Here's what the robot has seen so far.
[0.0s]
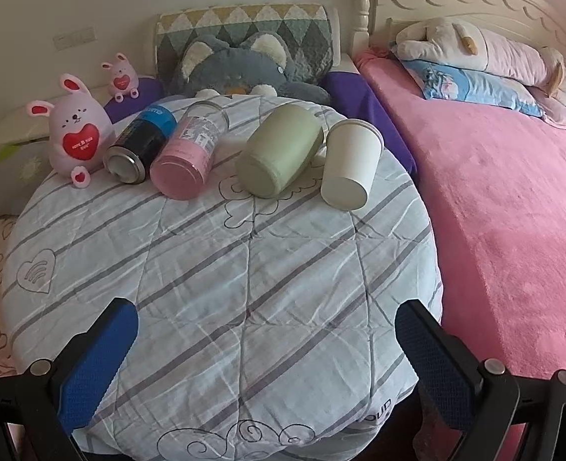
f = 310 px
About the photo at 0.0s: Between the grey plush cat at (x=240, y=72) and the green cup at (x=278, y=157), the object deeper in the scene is the grey plush cat.
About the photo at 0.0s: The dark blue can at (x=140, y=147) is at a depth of 35.1 centimeters.
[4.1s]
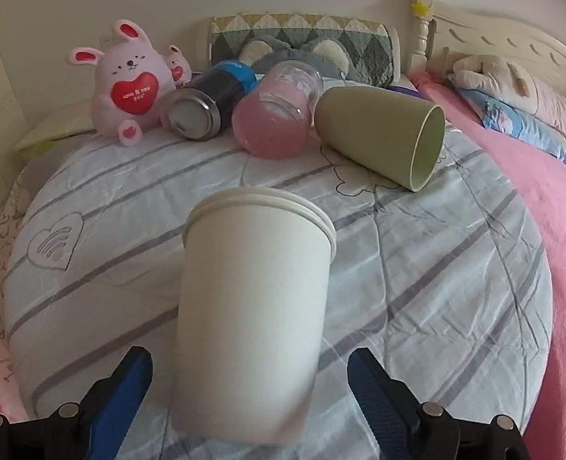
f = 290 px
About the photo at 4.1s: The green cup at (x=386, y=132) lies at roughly 20.2 centimeters from the camera.
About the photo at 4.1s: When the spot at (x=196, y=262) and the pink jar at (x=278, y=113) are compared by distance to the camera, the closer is the spot at (x=196, y=262).
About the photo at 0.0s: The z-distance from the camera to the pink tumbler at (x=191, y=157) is 32.5 centimeters.
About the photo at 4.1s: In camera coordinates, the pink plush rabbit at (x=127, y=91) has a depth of 26.7 centimeters.
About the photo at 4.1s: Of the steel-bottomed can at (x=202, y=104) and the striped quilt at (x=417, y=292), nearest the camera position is the striped quilt.
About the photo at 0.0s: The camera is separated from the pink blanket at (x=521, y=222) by 53.3 centimeters.
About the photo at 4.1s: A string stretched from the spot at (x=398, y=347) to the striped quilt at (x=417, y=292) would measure 4.0 centimeters.
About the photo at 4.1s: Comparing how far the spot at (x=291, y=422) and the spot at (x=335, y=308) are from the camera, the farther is the spot at (x=335, y=308).
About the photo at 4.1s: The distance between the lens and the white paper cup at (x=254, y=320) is 9.6 centimeters.
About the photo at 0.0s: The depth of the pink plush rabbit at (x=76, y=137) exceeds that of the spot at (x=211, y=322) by 8.9 centimeters.
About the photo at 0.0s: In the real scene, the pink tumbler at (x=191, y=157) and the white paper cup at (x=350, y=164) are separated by 17.5 centimeters, point to point.
